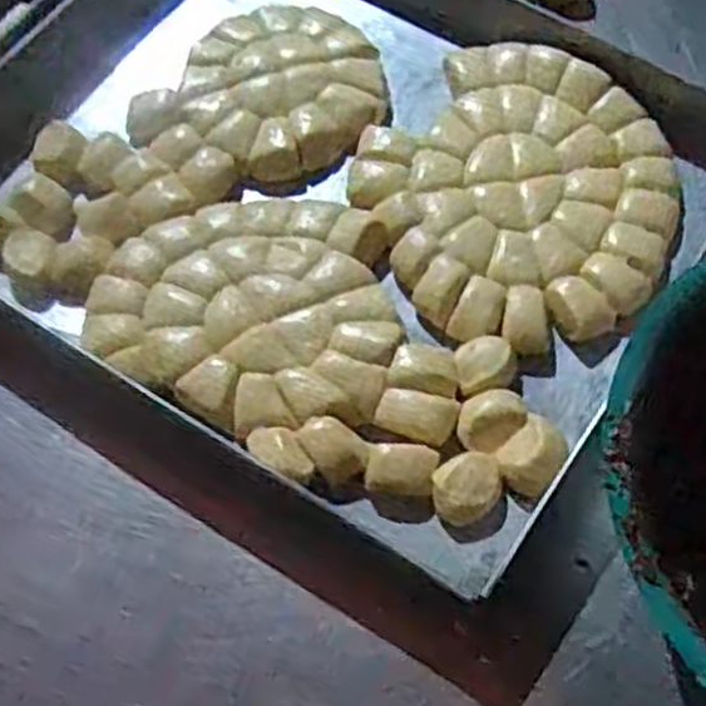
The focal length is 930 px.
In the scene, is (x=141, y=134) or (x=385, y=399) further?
(x=141, y=134)

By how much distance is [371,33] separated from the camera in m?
0.75

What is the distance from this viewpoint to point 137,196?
2.264ft

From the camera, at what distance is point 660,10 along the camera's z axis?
76.2cm

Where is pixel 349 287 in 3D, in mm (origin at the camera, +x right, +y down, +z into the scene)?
(-2, -45, 642)

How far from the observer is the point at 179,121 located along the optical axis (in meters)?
0.71

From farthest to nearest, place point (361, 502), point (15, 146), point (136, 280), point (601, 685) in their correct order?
point (15, 146) > point (136, 280) > point (361, 502) > point (601, 685)

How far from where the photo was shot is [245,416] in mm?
599

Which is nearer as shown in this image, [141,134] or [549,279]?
[549,279]

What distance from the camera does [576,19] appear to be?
75.1cm

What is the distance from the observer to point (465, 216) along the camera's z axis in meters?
0.66

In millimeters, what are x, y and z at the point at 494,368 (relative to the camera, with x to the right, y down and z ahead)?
(94, 10, 606)

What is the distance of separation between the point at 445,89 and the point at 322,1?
0.436 ft

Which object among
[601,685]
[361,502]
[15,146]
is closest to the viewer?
[601,685]

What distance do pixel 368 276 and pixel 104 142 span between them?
0.23m

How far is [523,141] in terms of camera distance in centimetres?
68.5

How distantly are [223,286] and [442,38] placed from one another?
0.927 ft

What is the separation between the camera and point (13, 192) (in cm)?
71.2

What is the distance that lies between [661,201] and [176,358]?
1.161 feet

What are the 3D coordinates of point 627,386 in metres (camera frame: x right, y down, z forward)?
(0.144, 0.018, 0.478)

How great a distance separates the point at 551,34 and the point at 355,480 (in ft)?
1.32

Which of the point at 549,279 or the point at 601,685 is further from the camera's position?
the point at 549,279

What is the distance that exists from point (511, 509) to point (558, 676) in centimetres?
10.5
